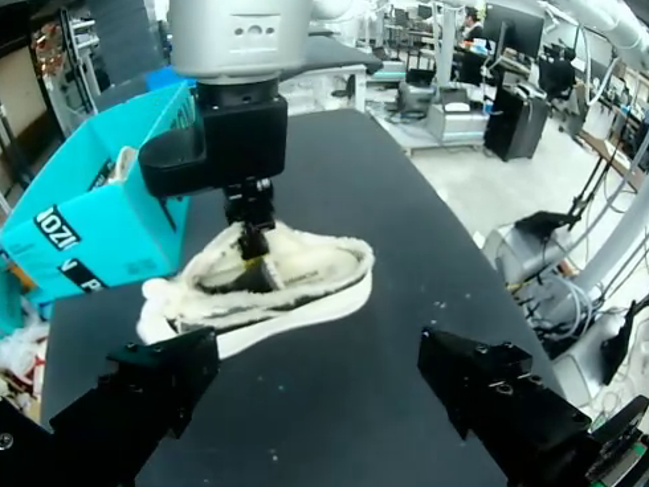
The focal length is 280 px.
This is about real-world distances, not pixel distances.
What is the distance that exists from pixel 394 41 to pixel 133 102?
398.8 centimetres

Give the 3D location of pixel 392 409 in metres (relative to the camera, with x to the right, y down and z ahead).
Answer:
(0.066, 0.160, 0.230)

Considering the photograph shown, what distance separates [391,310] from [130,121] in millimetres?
656

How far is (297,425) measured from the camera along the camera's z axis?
8.82 inches

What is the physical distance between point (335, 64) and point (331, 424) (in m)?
1.29

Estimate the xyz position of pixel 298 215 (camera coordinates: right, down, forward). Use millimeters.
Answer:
(-38, -42, 408)

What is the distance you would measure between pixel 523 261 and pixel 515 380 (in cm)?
104.1

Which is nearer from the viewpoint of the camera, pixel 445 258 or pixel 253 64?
pixel 253 64

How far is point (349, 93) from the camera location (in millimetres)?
1275

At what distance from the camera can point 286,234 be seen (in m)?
0.28

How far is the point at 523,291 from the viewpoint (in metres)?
0.86

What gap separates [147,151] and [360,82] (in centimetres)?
127.9

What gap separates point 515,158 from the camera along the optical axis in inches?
71.63

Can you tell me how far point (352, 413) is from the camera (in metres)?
0.23

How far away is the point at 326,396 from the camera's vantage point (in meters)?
0.24

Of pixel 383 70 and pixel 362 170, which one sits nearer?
pixel 362 170

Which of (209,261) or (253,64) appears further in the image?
(209,261)

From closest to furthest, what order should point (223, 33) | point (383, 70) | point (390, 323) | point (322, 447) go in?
point (223, 33) → point (322, 447) → point (390, 323) → point (383, 70)

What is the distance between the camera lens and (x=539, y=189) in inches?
63.32

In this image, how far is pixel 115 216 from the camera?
250 mm

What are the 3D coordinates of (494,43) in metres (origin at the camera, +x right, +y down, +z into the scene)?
(1.319, -1.516, 1.426)

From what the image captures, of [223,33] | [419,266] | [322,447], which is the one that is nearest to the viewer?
[223,33]

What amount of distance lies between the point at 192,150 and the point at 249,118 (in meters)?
0.05
